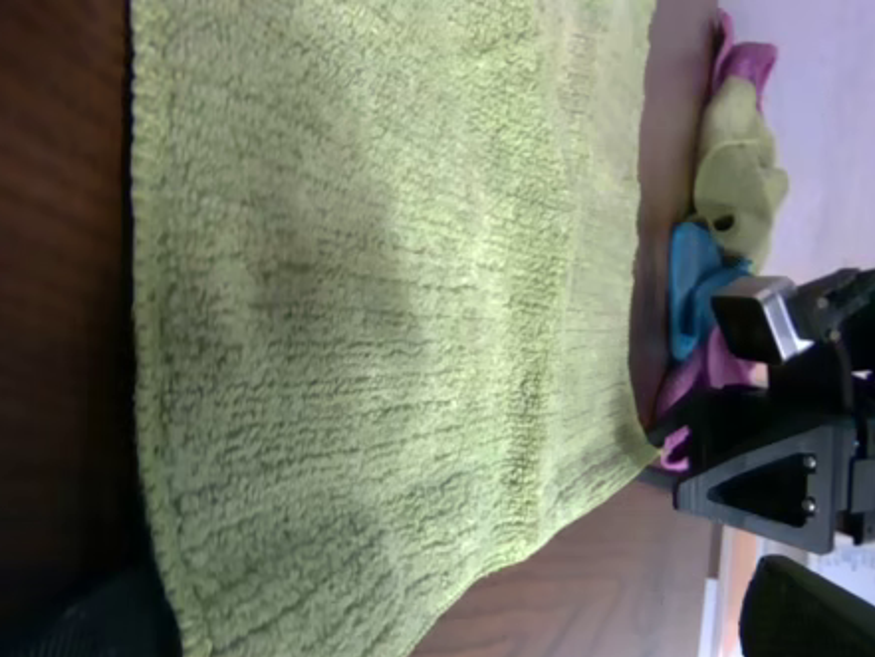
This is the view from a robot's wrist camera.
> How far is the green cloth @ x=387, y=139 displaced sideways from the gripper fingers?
left: 0.011 m
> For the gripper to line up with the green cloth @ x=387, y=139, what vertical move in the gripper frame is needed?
up: 0.053 m
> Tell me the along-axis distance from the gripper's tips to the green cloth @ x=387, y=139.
approximately 0.074 m
